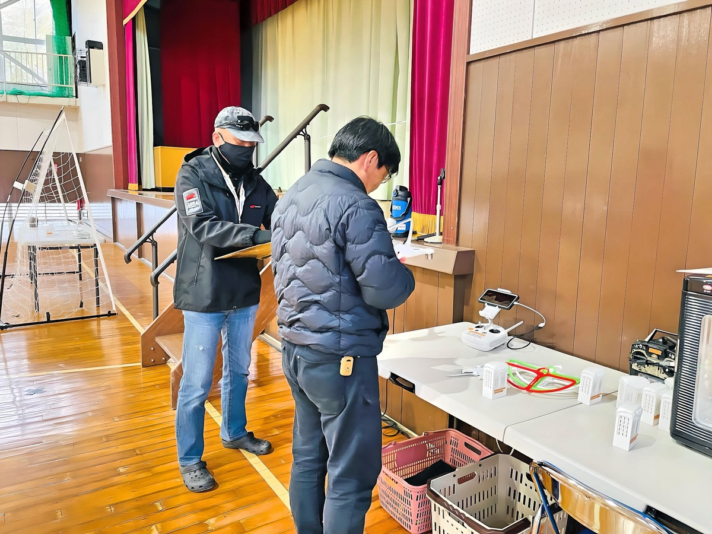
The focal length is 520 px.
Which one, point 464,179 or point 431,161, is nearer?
point 464,179

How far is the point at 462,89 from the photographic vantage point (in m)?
2.29

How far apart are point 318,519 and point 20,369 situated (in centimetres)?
271

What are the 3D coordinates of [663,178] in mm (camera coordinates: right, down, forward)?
(947, -274, 1609)

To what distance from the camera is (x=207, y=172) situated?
2.03m

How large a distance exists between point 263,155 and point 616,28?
253 inches

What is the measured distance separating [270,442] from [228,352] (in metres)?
0.52

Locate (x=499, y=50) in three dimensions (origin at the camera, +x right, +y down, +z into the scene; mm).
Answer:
(579, -875, 2109)

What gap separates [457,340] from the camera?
1.99 metres

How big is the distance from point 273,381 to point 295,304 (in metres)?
1.99

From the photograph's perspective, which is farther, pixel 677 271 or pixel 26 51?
pixel 26 51

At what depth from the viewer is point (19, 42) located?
9.72m

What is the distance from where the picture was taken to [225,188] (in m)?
2.05

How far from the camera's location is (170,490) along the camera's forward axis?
2076 mm

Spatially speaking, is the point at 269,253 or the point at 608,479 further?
the point at 269,253

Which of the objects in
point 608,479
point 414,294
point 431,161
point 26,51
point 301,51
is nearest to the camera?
point 608,479

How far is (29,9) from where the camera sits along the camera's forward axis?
9.80 m

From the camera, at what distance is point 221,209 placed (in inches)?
80.9

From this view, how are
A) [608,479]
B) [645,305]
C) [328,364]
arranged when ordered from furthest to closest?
1. [645,305]
2. [328,364]
3. [608,479]

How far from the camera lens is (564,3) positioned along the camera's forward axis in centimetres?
186

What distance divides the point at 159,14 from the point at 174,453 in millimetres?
6903

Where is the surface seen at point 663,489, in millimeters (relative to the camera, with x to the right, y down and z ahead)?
(613, 444, 1042)

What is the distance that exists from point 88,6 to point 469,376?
9.67 metres
